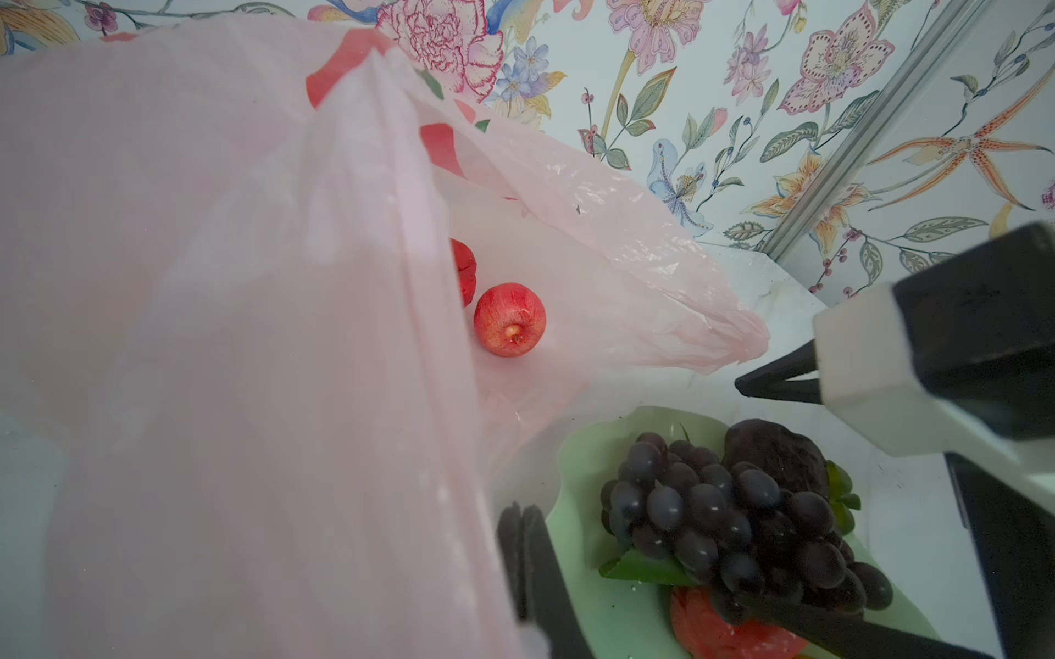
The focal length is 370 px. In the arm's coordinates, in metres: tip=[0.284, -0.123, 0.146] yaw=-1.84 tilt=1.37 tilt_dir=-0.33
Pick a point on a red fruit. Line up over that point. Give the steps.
Red fruit: at (511, 312)
Going straight down, the gripper lands: below the image
Error right in the image ≈ 0.019 m
Error up in the image ≈ 0.197 m
Image right, in the arm's axes = (cos(yaw), sin(yaw)) = (cos(-1.84), sin(-1.84)) = (-0.266, -0.964)
Image up, in the arm's axes = (-sin(yaw), cos(yaw)) = (0.964, -0.266)
Move = error right × image right + error up × image up = 0.019 × (-0.266, -0.964) + 0.197 × (0.964, -0.266) = (0.185, -0.071) m
Goal = tip + move = (0.284, -0.123) + (0.185, -0.071) = (0.469, -0.194) m
Length of the move = √(0.185² + (-0.071)²) = 0.198 m
Already lined up (within 0.02 m)? 0.198 ≥ 0.02, so no
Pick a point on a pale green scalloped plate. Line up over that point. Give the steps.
Pale green scalloped plate: at (621, 609)
Going straight down, the gripper lands: below the image
Error right in the image ≈ 0.098 m
Error up in the image ≈ 0.025 m
Image right, in the arm's axes = (cos(yaw), sin(yaw)) = (cos(-1.84), sin(-1.84)) = (-0.266, -0.964)
Image up, in the arm's axes = (-sin(yaw), cos(yaw)) = (0.964, -0.266)
Move = error right × image right + error up × image up = 0.098 × (-0.266, -0.964) + 0.025 × (0.964, -0.266) = (-0.002, -0.101) m
Goal = tip + move = (0.284, -0.123) + (-0.002, -0.101) = (0.282, -0.224) m
Length of the move = √((-0.002)² + (-0.101)²) = 0.101 m
Already lined up (within 0.02 m)? 0.101 ≥ 0.02, so no
